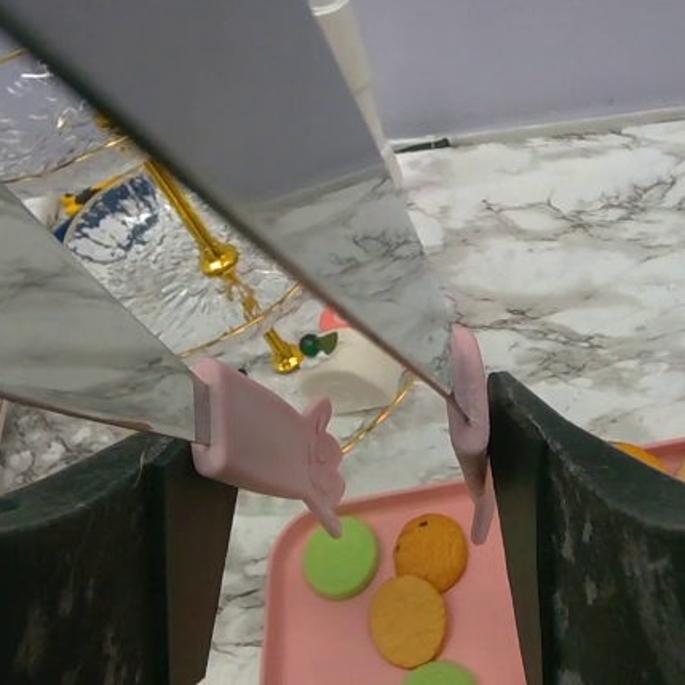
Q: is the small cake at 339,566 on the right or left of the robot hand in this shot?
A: Left
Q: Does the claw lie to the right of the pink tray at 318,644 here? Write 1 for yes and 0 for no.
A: 1
